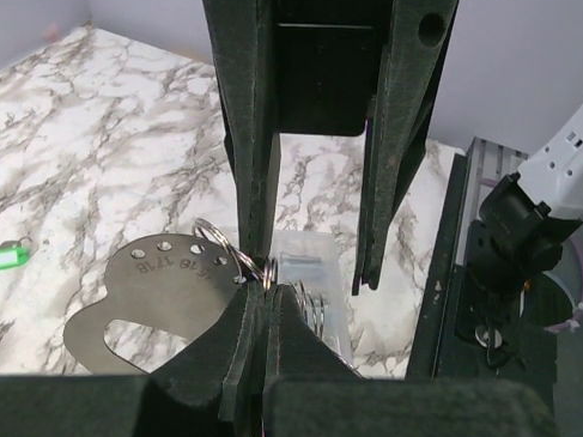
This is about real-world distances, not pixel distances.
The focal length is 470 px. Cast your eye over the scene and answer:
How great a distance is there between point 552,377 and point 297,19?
490 millimetres

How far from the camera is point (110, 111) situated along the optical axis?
0.705 metres

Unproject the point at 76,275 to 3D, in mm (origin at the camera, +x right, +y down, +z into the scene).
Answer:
(-230, 61, 496)

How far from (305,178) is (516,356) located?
0.345 metres

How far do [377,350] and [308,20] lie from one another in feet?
1.281

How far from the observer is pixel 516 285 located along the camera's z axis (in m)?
0.535

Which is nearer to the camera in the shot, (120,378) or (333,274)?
(120,378)

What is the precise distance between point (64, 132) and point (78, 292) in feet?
0.926

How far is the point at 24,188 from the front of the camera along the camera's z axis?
572 millimetres

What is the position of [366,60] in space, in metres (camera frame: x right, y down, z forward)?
(0.028, -0.059, 0.178)

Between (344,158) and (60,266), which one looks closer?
(60,266)

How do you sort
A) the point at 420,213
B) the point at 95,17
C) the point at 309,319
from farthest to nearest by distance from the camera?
the point at 95,17
the point at 420,213
the point at 309,319

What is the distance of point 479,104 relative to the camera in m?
0.752

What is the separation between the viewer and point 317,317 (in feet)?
1.604

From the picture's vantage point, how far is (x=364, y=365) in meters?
0.474

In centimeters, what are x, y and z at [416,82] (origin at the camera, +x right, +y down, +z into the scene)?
(3.8, -4.1, 14.4)

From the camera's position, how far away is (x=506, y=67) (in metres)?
0.703

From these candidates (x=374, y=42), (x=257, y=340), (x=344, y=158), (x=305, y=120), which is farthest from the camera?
(x=344, y=158)

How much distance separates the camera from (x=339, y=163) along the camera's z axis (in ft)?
2.305

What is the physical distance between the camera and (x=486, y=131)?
0.776 meters

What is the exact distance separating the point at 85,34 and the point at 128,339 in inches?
25.30

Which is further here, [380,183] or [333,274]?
[333,274]

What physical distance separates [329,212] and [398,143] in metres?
0.480
